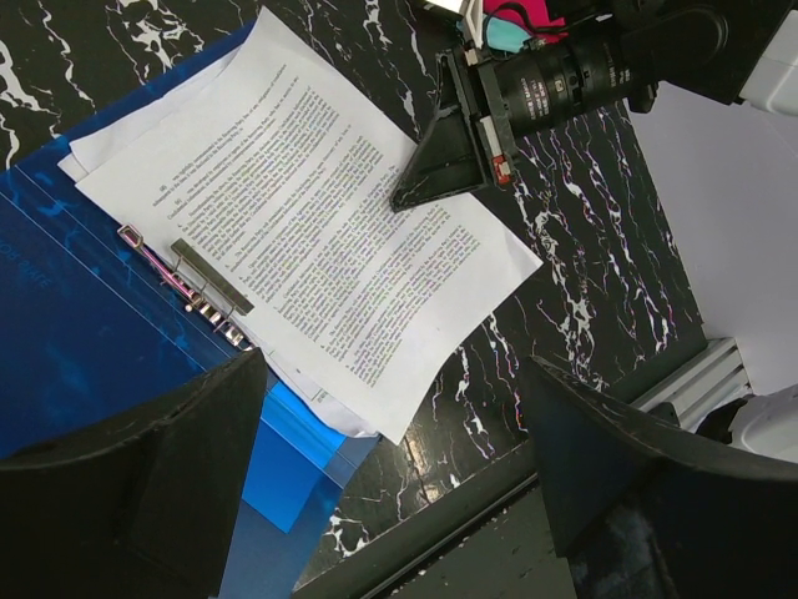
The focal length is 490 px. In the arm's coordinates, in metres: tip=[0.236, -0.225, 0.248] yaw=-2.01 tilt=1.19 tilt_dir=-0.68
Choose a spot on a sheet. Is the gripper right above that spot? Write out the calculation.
Sheet: pixel (367, 293)
Where the gripper would land: (228, 401)
Error right in the image ≈ 0.104 m
Error up in the image ≈ 0.094 m
Image right, in the arm's axes = (cos(yaw), sin(yaw)) = (cos(-2.01), sin(-2.01)) = (-0.425, -0.905)
Image up, in the arm's axes = (-sin(yaw), cos(yaw)) = (0.905, -0.425)
Move = error right × image right + error up × image up = 0.104 × (-0.425, -0.905) + 0.094 × (0.905, -0.425) = (0.041, -0.134) m
Target = tip + move = (0.236, -0.225) + (0.041, -0.134) = (0.277, -0.359) m
Length of the move = √(0.041² + (-0.134)²) = 0.140 m
Lined up (within 0.02 m)? 0.140 ≥ 0.02, so no
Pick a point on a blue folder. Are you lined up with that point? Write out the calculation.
Blue folder: pixel (97, 340)
Where the gripper would land: (228, 401)
Error right in the image ≈ -0.086 m
Error up in the image ≈ 0.035 m
Image right, in the arm's axes = (cos(yaw), sin(yaw)) = (cos(-2.01), sin(-2.01)) = (-0.425, -0.905)
Image up, in the arm's axes = (-sin(yaw), cos(yaw)) = (0.905, -0.425)
Move = error right × image right + error up × image up = -0.086 × (-0.425, -0.905) + 0.035 × (0.905, -0.425) = (0.068, 0.063) m
Target = tip + move = (0.236, -0.225) + (0.068, 0.063) = (0.304, -0.162) m
Length of the move = √(0.068² + 0.063²) = 0.093 m
Lined up (within 0.02 m)? 0.093 ≥ 0.02, so no
